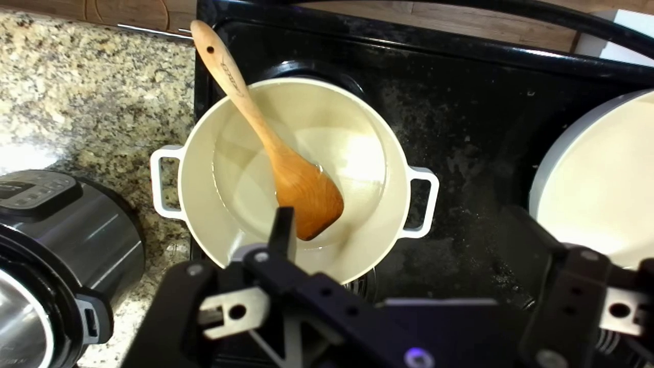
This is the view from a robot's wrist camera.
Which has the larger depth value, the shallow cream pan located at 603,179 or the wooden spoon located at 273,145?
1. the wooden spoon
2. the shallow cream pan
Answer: 2.
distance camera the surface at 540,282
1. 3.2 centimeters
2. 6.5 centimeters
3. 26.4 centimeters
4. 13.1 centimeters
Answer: 4.
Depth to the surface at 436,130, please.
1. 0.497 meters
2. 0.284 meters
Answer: 1.
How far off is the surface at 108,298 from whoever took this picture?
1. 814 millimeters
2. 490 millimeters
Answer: 2.
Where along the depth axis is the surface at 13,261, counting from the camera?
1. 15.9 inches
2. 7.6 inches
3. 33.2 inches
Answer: 1.
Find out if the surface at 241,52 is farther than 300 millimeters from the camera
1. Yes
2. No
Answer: 1.
